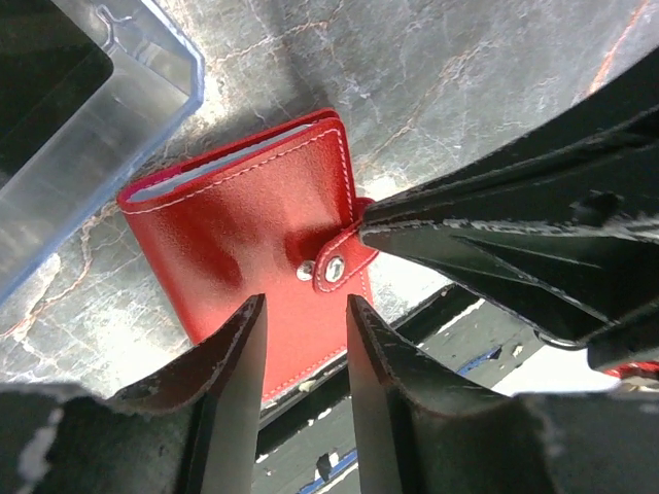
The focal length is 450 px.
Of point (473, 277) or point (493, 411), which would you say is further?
point (473, 277)

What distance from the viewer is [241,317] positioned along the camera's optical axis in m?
0.119

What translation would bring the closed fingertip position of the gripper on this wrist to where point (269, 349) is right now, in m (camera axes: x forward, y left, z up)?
(0.024, 0.016, -0.021)

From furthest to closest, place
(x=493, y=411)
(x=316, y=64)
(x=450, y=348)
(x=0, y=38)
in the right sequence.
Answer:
1. (x=450, y=348)
2. (x=316, y=64)
3. (x=0, y=38)
4. (x=493, y=411)

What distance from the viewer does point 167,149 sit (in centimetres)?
13.4

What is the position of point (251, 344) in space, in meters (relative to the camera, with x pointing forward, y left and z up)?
(0.107, 0.019, -0.023)

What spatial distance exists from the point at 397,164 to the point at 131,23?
0.370 feet

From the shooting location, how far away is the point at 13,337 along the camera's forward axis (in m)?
0.135

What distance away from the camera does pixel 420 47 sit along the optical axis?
0.548 feet

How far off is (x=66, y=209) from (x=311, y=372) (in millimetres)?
116

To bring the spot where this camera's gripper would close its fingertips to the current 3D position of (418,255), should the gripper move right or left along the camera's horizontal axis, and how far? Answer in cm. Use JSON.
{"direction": "right", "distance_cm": 3.8}

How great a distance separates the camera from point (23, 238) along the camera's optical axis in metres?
0.123

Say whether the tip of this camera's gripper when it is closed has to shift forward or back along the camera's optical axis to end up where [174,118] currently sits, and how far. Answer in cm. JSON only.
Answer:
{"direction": "back", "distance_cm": 1.8}

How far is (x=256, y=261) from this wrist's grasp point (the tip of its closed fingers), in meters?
0.022

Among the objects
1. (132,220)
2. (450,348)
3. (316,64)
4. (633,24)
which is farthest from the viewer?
(450,348)

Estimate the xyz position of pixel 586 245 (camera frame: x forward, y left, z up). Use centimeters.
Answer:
(12.5, -7.0, 0.0)

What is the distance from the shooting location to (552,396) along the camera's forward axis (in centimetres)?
3.4

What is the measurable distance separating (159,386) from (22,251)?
0.268 feet

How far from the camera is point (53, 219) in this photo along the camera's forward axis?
125 mm

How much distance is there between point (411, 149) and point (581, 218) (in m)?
0.097

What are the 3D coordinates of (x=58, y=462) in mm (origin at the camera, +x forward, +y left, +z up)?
(30, 19, -15)

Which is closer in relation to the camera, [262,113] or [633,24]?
[262,113]

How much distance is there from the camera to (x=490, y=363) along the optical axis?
332 mm

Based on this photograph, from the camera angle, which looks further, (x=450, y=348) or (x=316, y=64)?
(x=450, y=348)

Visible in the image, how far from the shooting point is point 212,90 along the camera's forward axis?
13.3 centimetres

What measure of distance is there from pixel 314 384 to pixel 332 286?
0.336 feet

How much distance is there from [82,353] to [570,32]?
0.246m
